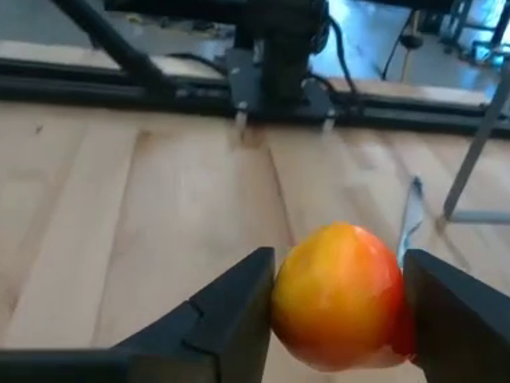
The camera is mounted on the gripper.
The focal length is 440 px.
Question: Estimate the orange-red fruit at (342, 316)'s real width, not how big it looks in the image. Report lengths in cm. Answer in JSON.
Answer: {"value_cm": 2.7}

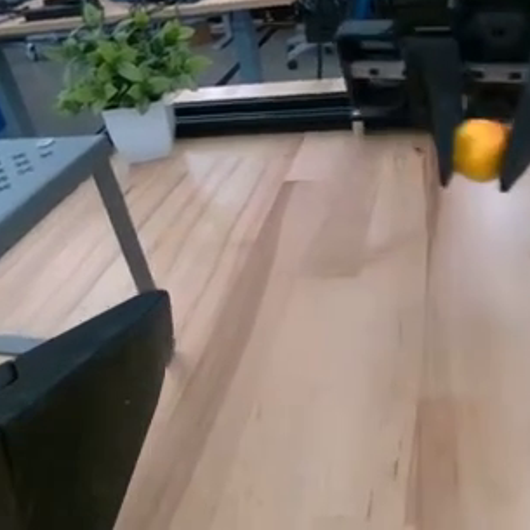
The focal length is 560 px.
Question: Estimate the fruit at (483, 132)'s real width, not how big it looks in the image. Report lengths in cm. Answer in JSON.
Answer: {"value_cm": 2.3}

